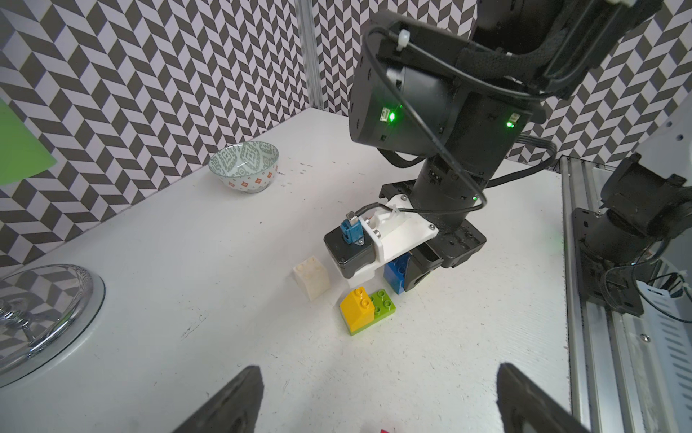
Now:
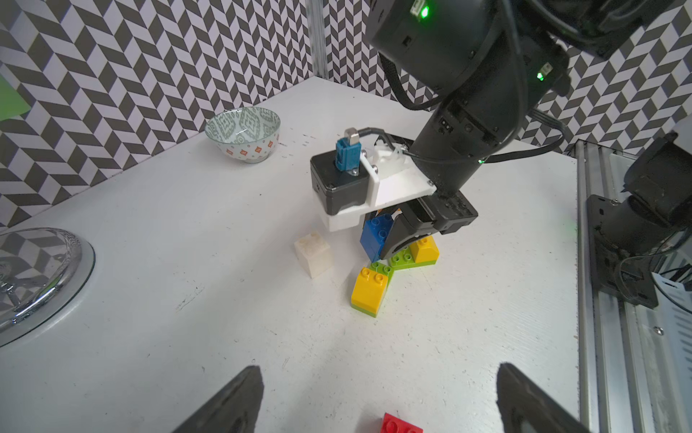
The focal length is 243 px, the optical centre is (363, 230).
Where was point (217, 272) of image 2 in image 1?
[220, 299]
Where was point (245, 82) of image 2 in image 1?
[246, 117]
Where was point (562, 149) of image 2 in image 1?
[548, 165]
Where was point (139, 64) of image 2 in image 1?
[149, 108]
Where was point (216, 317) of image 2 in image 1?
[219, 343]
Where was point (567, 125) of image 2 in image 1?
[551, 140]
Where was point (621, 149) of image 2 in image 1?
[603, 163]
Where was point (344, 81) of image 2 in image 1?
[338, 111]
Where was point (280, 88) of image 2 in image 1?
[278, 120]
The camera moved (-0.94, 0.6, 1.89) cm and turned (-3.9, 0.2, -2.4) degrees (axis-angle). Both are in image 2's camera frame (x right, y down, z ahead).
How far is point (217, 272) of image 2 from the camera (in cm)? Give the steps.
In image 1: (220, 299)
Lens distortion: small
Corrected for the turn = (220, 299) rotated by (3.9, -0.2, 2.4) degrees = (219, 276)
Shift in y = 276 - 272 = 4 px, too small to triangulate
Estimated depth ≈ 29.3 cm
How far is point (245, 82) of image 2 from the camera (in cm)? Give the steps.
In image 1: (246, 117)
Lens distortion: small, but non-square pixels can throw off triangulation
Estimated depth ≈ 53.7 cm
